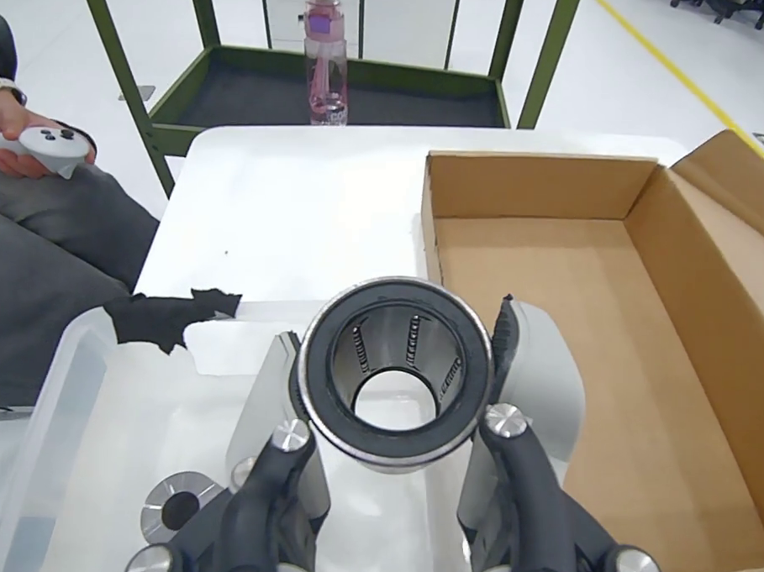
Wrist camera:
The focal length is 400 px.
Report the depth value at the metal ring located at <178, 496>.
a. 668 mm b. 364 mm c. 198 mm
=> c
